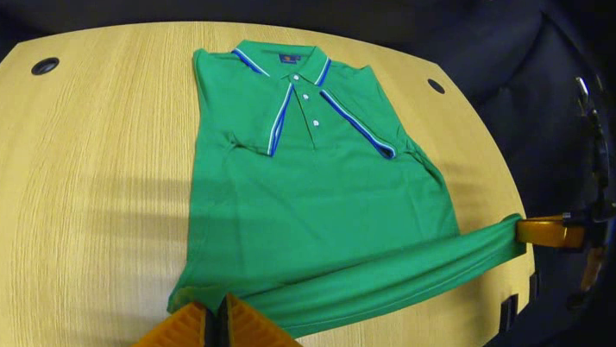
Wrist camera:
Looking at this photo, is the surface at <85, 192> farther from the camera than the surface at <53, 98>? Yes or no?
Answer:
no
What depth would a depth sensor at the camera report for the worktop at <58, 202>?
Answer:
around 17.9 cm
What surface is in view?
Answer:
It is a light wood-grain table with a curved edge.
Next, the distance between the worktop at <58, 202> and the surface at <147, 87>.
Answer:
around 19.5 cm
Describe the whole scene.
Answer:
A green polo shirt with blue and white trim on its collar and sleeves is spread on a light wood-grain table, with its sleeves folded inward. One orange gripper at the bottom of the view and another at the right hold the shirt's lower edge, which is partly folded. The area around the table is dark.
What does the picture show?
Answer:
A green polo shirt lies on a wooden table while orange grippers hold its bottom edge.
